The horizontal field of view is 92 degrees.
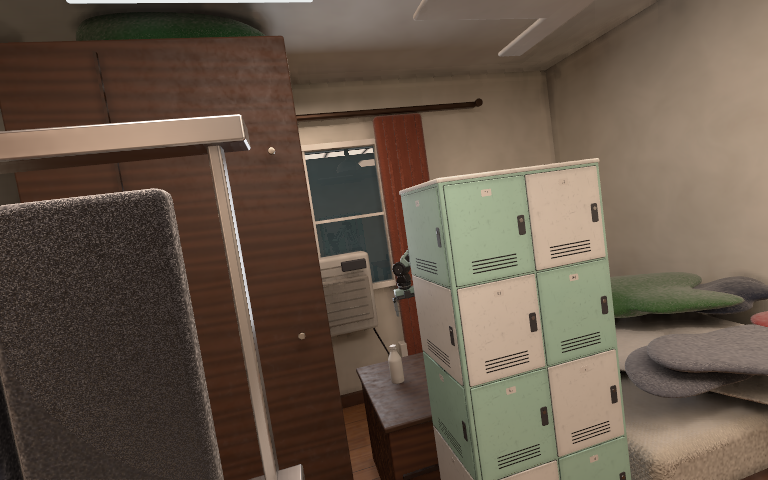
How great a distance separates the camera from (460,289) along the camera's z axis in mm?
1077

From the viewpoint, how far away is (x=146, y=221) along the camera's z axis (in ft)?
1.598

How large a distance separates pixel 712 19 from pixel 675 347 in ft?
6.858

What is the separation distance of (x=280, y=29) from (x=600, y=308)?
7.383 ft

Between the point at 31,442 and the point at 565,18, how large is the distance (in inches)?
68.67

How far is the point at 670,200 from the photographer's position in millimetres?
2723

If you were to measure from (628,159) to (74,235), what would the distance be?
351.6cm

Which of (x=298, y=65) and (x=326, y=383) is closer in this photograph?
(x=326, y=383)

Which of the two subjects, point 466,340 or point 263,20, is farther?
point 263,20

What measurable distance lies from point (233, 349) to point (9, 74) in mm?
1250

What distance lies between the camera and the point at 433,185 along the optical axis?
109.0cm

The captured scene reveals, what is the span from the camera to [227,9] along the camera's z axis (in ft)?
6.477

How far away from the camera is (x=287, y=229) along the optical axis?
154.2cm

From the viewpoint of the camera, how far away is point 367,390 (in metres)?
2.174

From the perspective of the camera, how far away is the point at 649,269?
2.972m

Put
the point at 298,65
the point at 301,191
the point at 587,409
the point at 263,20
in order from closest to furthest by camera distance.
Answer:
the point at 587,409 → the point at 301,191 → the point at 263,20 → the point at 298,65

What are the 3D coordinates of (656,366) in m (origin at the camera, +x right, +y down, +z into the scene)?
(1.170, 0.543, 1.600)

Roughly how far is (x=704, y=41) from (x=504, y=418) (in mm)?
2738

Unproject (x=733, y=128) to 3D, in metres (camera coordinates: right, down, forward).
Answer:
(2.138, -0.682, 2.281)

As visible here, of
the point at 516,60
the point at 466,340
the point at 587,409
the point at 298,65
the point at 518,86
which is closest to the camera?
the point at 466,340

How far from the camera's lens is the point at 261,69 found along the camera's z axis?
1.498 metres

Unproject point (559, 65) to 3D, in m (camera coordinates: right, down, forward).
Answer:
(1.668, -1.658, 3.542)
